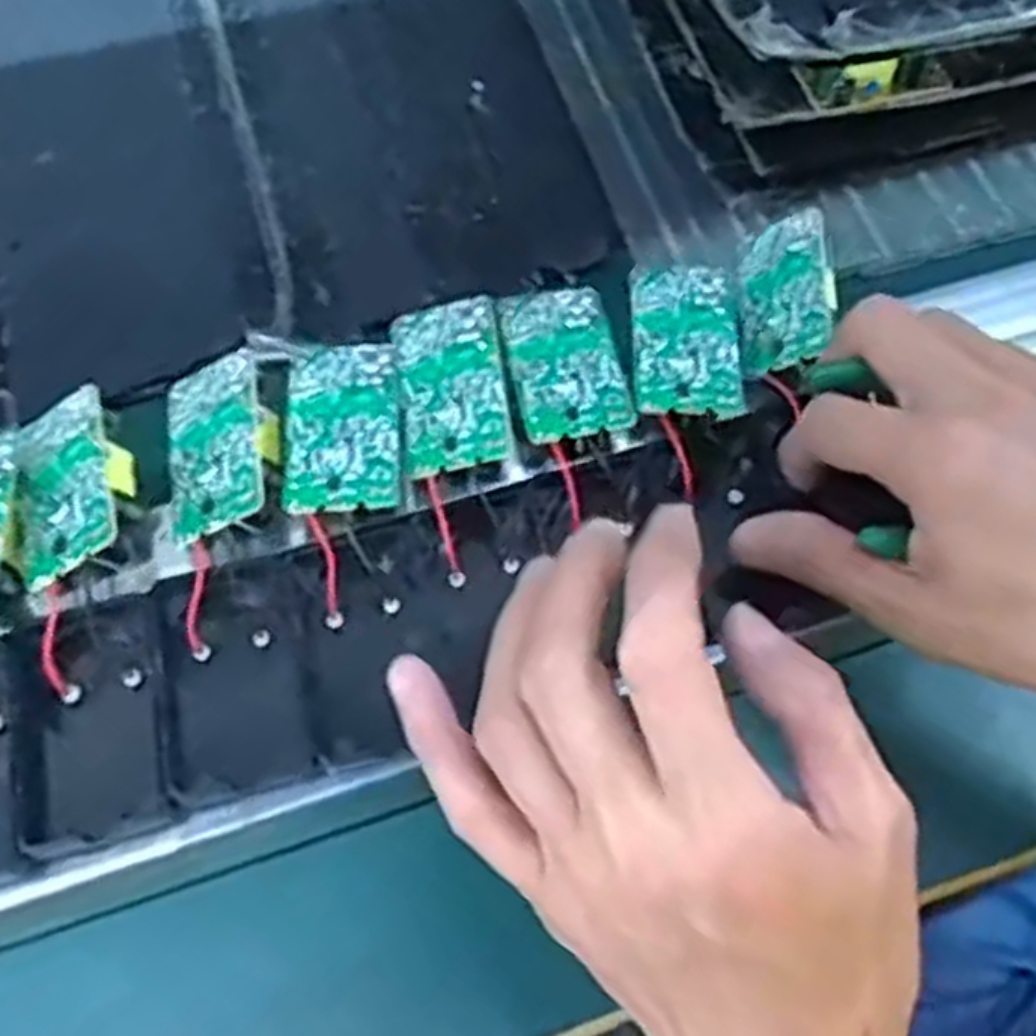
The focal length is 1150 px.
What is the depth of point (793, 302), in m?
0.42
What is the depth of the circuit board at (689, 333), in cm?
41.6
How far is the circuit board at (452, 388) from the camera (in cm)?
39.8
